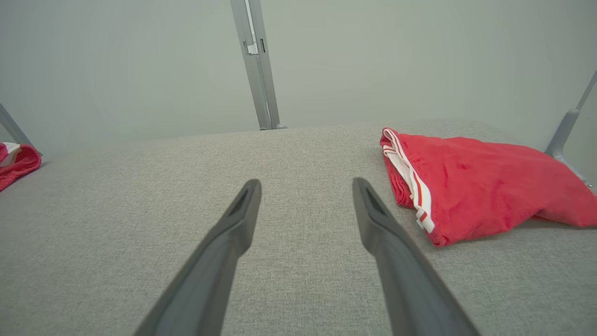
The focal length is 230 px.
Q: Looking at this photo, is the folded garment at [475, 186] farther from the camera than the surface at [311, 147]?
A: no
